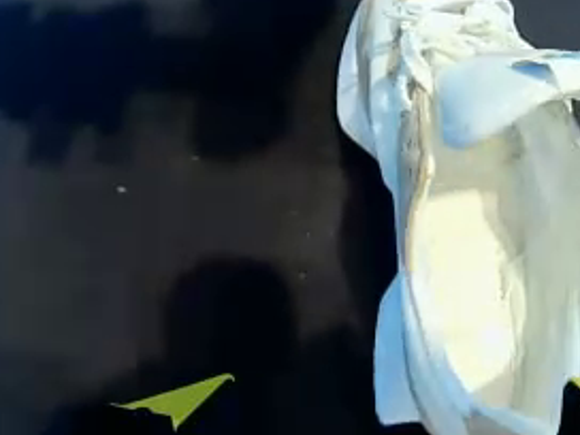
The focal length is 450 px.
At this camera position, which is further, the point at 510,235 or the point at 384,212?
the point at 384,212

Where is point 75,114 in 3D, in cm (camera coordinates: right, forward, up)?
(-14.5, 26.9, 6.5)

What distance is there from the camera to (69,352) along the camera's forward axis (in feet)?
0.784

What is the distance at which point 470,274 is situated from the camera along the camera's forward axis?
216 millimetres

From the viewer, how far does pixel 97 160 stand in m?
0.262

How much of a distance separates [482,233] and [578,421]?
0.154 m

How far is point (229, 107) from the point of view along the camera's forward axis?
26.8cm

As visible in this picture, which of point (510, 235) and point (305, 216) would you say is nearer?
point (510, 235)

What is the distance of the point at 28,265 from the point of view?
0.818ft

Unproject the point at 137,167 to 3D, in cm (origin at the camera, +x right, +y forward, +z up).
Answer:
(-9.3, 26.1, 2.9)

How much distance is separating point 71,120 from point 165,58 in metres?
0.074

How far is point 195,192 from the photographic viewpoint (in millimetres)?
257

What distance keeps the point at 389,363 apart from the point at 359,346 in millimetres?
27

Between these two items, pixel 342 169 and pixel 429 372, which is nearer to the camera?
pixel 429 372

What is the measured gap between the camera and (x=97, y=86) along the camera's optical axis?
27.3cm

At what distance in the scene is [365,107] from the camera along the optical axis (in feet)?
0.737

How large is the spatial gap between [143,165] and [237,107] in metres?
0.066
